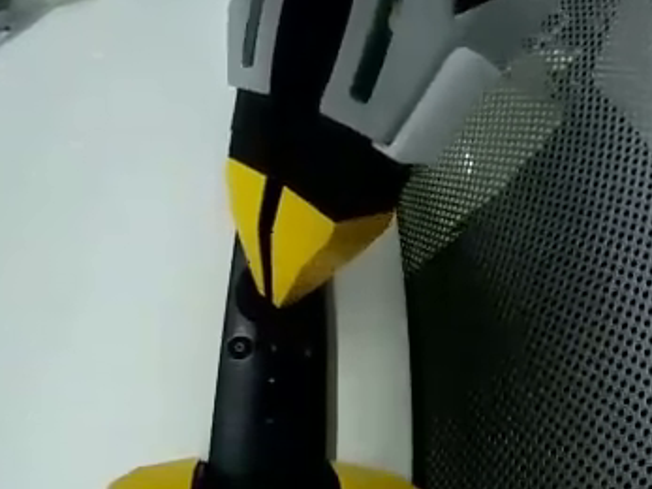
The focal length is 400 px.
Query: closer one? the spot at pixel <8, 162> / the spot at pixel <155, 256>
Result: spot at pixel <155, 256>
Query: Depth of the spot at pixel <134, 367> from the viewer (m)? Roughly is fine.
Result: 0.13
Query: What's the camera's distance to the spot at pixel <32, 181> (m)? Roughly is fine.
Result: 0.19
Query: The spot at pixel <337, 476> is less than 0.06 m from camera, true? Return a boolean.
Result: False
